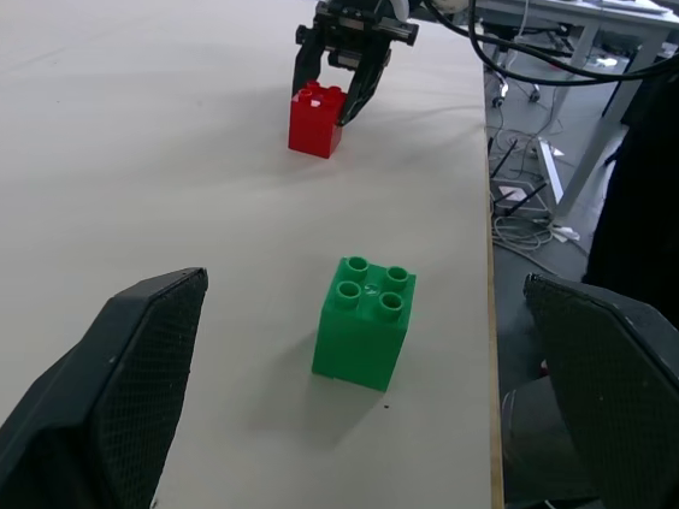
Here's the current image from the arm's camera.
<question>Depth estimate for point (193, 321), please. Reply in plain English.</question>
<answer>About 9.5 centimeters from the camera.</answer>
<question>Where along the depth axis is point (337, 29), counting from the camera? Reply in plain English.</question>
<answer>About 33.8 centimeters.</answer>
<question>Depth-wise, how much farther is point (425, 106) than point (270, 293)? Reply in plain English.</question>
<answer>Roughly 19.6 centimeters.</answer>
<question>Check which of point (484, 445) and point (118, 468) is farther from the camera. Reply in plain English.</question>
<answer>Point (484, 445) sits farther back.</answer>
<question>What is the depth value of point (139, 431)? Reply in plain English.</question>
<answer>Around 6.8 centimeters.</answer>
